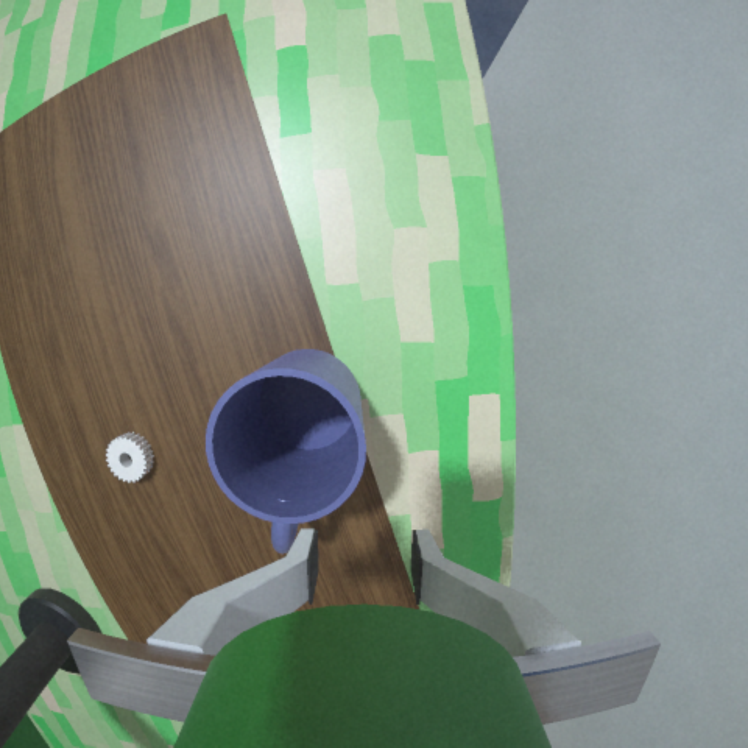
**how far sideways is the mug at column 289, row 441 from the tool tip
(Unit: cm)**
4.9 centimeters to the left.

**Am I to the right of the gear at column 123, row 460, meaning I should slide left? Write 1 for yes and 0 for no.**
1

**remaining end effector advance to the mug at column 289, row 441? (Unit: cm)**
15.1 centimeters.

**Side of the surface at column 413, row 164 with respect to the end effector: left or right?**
Right.

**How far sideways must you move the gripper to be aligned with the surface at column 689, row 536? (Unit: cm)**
35.6 centimeters to the right.

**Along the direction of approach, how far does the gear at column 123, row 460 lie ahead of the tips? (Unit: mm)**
144 millimeters.

